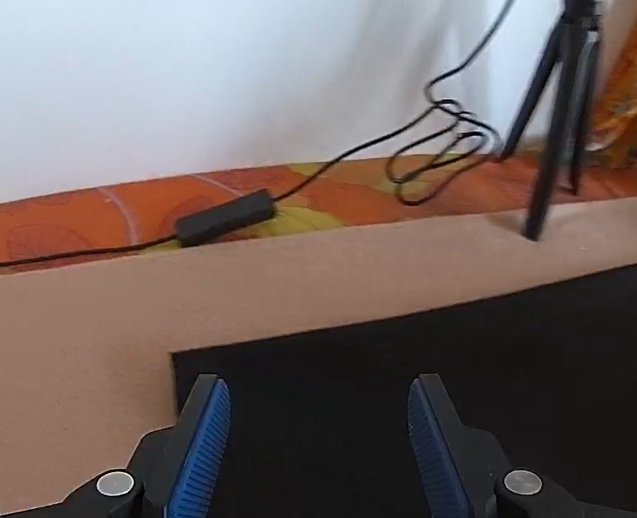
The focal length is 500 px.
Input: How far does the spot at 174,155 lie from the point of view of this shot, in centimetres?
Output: 38.7 centimetres.
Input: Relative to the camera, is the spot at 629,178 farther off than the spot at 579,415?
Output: Yes.
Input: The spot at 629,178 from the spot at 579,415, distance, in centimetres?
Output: 33.0 centimetres.
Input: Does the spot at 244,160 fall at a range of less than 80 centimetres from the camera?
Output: Yes.
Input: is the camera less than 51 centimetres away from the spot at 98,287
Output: Yes.
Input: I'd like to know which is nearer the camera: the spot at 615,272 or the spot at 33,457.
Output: The spot at 33,457.
